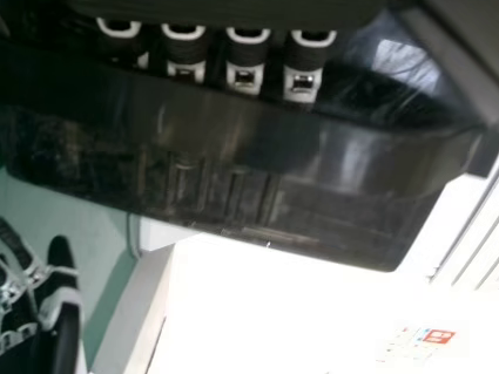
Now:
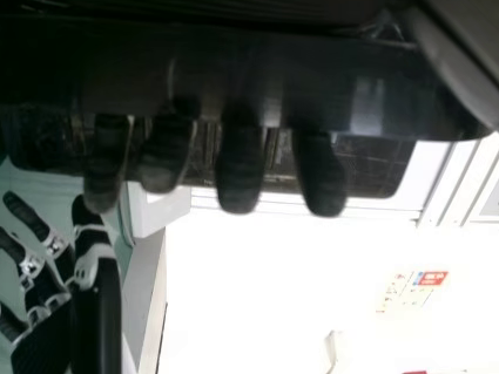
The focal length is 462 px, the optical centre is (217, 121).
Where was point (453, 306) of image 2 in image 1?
[455, 367]
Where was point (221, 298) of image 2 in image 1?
[223, 322]
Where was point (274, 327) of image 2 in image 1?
[271, 359]
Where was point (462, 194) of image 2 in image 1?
[481, 258]
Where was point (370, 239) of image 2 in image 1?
[381, 289]
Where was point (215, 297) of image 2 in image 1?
[217, 320]
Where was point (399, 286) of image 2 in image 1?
[403, 339]
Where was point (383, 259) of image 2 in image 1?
[391, 310]
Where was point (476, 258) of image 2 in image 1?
[486, 323]
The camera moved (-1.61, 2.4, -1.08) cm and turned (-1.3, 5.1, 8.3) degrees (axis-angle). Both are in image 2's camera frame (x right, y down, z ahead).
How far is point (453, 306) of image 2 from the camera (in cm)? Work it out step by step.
In image 1: (455, 367)
Lens distortion: too large to triangulate
Depth ≈ 84.7 cm
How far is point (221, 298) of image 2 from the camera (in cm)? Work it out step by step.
In image 1: (223, 322)
Lens distortion: too large to triangulate
Depth ≈ 84.6 cm
